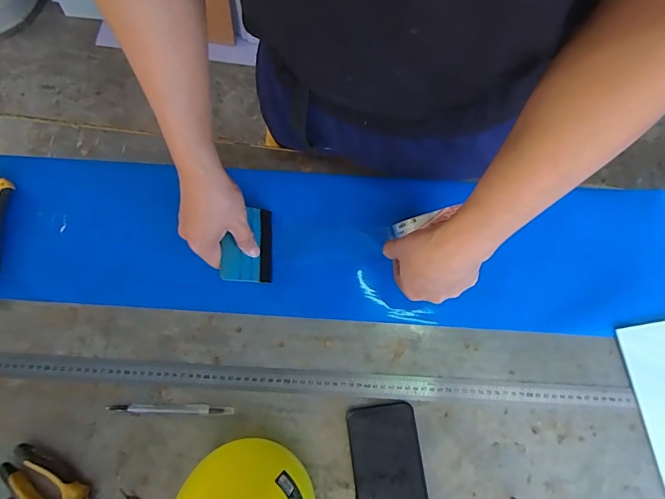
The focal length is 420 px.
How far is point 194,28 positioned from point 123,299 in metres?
0.345

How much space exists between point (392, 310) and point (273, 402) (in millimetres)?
187

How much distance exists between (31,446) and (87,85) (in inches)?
53.34

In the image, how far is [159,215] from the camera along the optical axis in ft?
1.866

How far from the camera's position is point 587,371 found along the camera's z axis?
0.518 m

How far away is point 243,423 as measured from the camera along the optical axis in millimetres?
508

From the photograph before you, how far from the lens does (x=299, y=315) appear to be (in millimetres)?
541

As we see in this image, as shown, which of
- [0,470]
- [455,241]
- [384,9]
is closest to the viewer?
[384,9]

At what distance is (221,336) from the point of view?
0.533m

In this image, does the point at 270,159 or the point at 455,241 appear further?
the point at 270,159

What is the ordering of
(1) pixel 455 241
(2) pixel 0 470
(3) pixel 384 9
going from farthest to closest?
(2) pixel 0 470
(1) pixel 455 241
(3) pixel 384 9

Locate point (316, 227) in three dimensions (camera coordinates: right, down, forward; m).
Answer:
(-0.021, -0.030, 0.561)

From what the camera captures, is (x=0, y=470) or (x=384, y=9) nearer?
(x=384, y=9)

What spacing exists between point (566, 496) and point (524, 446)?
68 mm

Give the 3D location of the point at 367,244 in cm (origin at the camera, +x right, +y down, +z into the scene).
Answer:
(4.7, -0.7, 55.7)

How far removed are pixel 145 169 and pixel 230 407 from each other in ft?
1.114

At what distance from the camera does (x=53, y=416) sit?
51.2 centimetres

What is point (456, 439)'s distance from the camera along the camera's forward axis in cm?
50.5

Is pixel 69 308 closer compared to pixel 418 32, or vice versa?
pixel 418 32

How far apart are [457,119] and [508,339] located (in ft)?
0.956

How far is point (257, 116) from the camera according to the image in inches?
55.48

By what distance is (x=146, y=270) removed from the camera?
55.5 cm

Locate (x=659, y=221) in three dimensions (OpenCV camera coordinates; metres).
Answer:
(0.443, -0.038, 0.562)
